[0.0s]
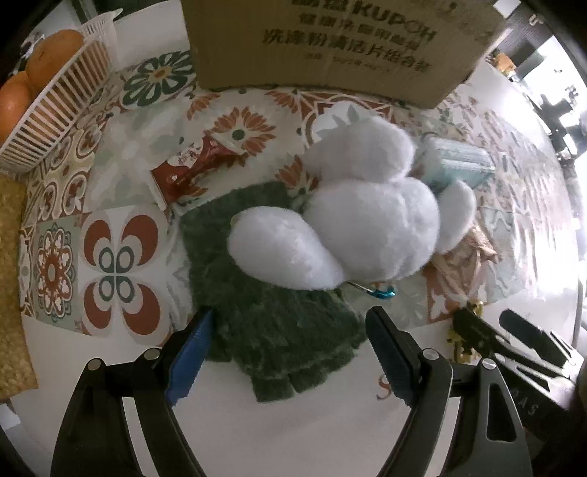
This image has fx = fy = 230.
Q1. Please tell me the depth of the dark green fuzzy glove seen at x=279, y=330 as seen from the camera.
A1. 0.10 metres

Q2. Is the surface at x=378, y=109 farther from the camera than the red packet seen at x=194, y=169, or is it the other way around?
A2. the surface at x=378, y=109

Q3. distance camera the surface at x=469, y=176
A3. 0.12 metres

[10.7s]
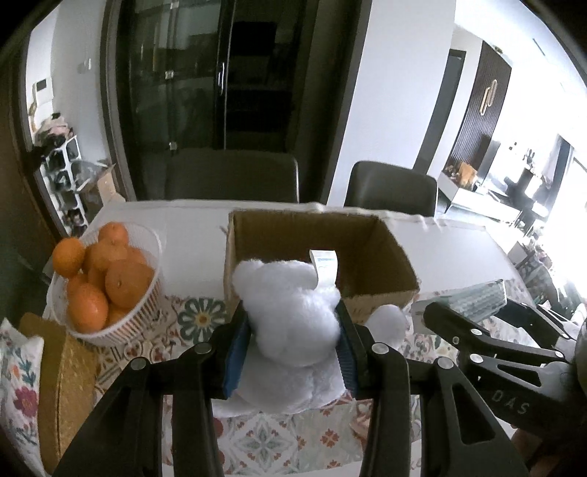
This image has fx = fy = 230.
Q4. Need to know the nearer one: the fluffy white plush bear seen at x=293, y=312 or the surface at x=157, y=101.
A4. the fluffy white plush bear seen at x=293, y=312

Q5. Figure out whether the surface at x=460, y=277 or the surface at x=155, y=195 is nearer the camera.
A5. the surface at x=460, y=277

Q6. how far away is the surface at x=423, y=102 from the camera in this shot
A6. 1.05 metres

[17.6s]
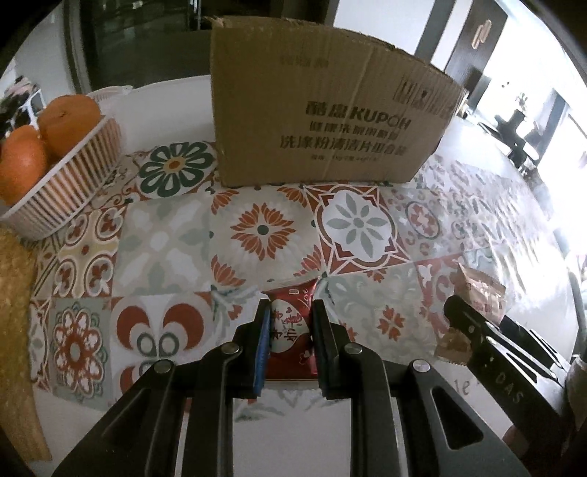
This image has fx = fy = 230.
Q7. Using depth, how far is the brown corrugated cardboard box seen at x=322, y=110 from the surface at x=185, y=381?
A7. 0.18 metres

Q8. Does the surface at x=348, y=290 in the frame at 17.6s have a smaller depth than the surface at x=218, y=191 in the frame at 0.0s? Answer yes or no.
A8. no

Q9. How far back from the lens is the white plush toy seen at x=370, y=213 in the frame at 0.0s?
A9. 0.09 metres

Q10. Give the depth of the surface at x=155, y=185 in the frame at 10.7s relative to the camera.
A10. 1.45 metres

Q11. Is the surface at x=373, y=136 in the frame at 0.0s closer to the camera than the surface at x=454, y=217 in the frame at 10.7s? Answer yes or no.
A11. yes

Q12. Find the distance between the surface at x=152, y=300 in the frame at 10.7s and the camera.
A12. 0.30 metres

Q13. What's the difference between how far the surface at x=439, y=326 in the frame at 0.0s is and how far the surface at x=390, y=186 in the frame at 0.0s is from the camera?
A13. 0.05 metres

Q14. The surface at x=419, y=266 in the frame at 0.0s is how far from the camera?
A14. 0.11 metres

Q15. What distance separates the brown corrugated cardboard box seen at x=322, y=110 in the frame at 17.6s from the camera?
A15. 0.15 metres

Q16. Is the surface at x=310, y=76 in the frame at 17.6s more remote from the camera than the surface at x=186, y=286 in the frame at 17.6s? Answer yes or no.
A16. no

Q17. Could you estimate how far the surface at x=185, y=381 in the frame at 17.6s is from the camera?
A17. 0.06 metres

